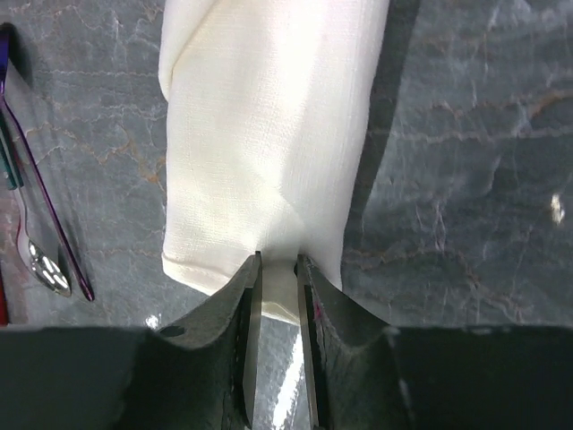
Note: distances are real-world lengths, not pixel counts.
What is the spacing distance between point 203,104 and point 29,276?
0.990 ft

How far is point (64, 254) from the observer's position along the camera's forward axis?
281 mm

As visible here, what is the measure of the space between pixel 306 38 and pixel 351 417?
0.112 m

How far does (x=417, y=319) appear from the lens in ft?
0.441

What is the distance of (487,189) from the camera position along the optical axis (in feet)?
0.365

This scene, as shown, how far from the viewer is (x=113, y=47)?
19.0 centimetres

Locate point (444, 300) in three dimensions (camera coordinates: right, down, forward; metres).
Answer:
(0.058, 0.031, 0.127)

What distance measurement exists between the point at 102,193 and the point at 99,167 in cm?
1.7

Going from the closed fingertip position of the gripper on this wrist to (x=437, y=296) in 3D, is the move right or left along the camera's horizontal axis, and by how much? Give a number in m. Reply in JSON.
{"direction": "right", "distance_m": 0.058}

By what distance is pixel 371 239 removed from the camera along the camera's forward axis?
0.137m

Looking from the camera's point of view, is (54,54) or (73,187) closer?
(54,54)

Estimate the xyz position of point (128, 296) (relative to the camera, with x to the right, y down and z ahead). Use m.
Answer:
(-0.110, 0.057, 0.245)

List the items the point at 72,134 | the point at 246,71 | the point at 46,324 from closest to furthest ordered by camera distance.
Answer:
the point at 246,71 → the point at 72,134 → the point at 46,324

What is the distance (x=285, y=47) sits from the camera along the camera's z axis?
0.405 ft

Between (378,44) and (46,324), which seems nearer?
(378,44)

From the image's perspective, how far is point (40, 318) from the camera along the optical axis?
1.132 ft

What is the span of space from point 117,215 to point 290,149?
5.88 inches

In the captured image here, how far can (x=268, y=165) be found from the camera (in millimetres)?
136

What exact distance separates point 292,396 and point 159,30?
0.641 feet

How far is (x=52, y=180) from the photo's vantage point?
0.863 ft

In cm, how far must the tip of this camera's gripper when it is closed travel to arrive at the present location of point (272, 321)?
4.2

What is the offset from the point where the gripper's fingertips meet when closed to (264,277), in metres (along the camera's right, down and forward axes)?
(-0.007, 0.006, 0.003)

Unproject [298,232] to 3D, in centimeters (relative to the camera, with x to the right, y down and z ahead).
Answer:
(0.5, 0.7, 14.0)

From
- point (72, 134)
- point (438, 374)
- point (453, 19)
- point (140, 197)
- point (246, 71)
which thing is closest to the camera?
point (438, 374)

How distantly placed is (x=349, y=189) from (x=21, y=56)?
0.847ft

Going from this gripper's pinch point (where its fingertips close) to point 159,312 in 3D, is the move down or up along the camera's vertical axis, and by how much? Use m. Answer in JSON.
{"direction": "down", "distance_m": 0.042}
